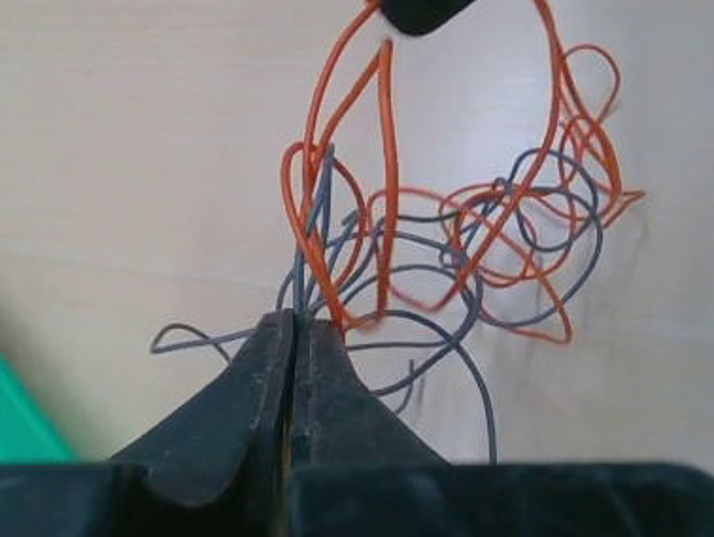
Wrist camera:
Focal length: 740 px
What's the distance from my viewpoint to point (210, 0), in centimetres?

approx. 39.8 cm

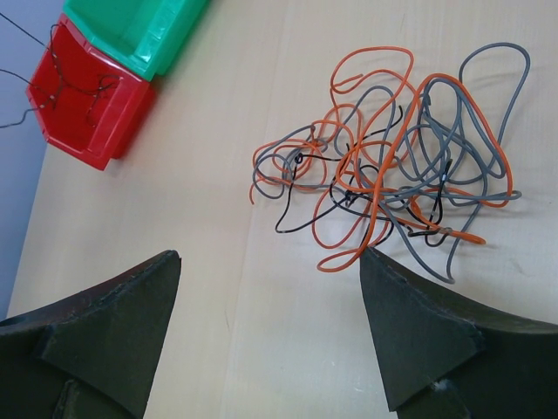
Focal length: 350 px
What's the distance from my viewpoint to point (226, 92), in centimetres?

approx. 33.7 cm

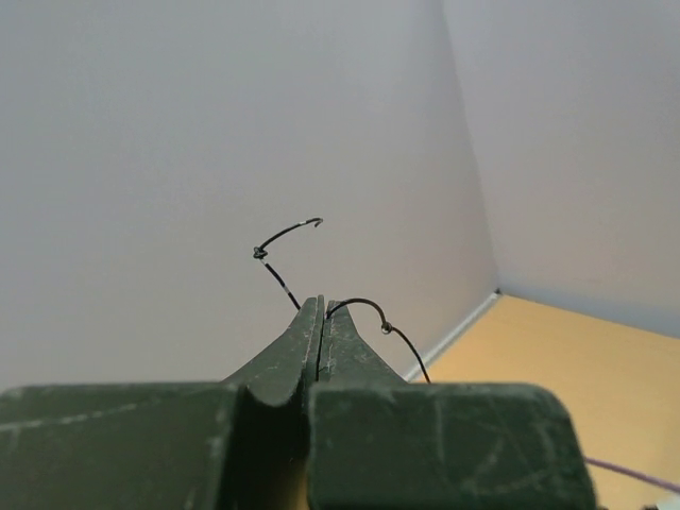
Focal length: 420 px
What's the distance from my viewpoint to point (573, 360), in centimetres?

approx. 88.6 cm

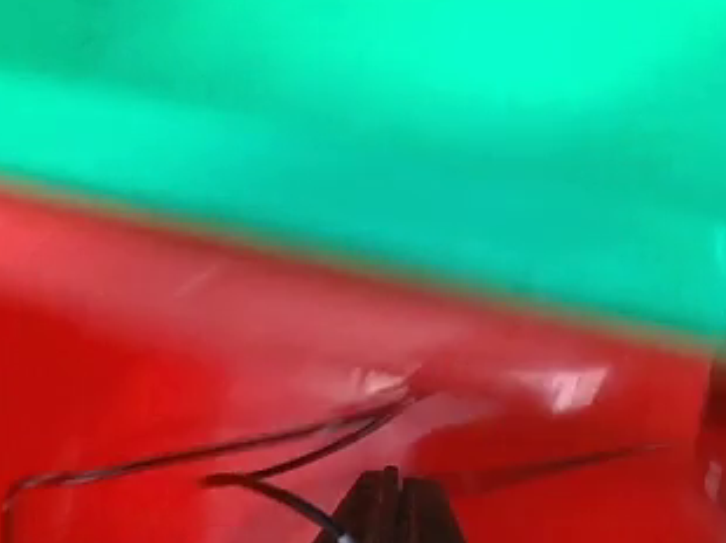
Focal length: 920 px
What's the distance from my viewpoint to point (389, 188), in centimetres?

approx. 8.1 cm

